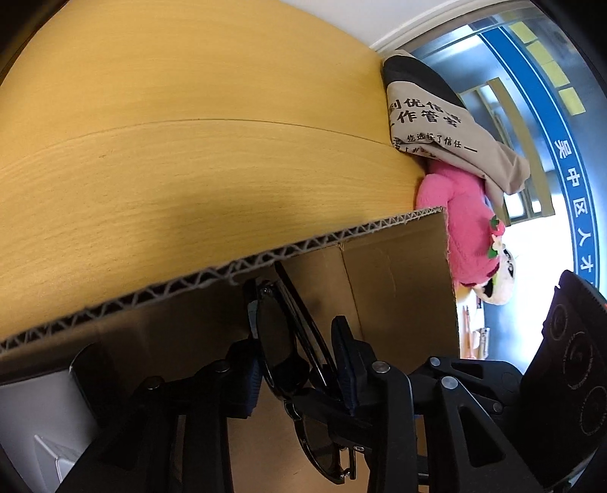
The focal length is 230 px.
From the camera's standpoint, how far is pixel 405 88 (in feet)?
1.042

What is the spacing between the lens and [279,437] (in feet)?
0.396

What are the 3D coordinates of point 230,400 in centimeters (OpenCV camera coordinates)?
(-2.3, 4.6, 6.3)

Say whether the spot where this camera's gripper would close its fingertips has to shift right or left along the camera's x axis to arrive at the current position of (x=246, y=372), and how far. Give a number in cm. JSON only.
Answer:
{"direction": "left", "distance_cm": 2.1}

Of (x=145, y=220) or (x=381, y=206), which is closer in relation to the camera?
(x=145, y=220)

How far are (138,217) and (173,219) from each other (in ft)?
0.068

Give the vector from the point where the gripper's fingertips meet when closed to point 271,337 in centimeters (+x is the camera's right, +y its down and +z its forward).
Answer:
(-1.4, 0.0, -3.2)

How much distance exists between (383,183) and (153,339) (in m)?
0.264

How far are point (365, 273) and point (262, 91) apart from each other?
174 millimetres

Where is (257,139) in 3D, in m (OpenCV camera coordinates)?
(-0.033, -0.087, 0.151)

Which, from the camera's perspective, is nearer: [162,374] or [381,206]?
[162,374]

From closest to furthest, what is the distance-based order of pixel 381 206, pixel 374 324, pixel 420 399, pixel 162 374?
pixel 420 399 < pixel 162 374 < pixel 374 324 < pixel 381 206

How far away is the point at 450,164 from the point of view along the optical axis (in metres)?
0.294

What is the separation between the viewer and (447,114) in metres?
0.283

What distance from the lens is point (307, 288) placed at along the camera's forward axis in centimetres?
15.3

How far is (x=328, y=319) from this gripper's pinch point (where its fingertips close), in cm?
3.4

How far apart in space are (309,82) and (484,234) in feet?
0.969

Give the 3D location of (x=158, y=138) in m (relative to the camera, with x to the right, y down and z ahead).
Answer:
(-0.087, -0.073, 0.107)

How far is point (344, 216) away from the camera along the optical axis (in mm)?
197

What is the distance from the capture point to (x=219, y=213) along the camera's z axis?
129 mm

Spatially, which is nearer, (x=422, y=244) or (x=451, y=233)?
(x=422, y=244)

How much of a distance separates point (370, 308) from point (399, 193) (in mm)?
177

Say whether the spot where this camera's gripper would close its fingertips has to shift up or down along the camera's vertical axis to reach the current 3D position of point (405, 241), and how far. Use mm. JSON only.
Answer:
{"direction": "up", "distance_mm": 46}

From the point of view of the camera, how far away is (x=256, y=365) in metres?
0.088

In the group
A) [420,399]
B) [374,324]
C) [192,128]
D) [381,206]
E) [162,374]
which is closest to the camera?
[420,399]

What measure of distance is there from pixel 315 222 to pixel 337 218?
25 mm

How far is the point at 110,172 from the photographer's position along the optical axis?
0.089 metres
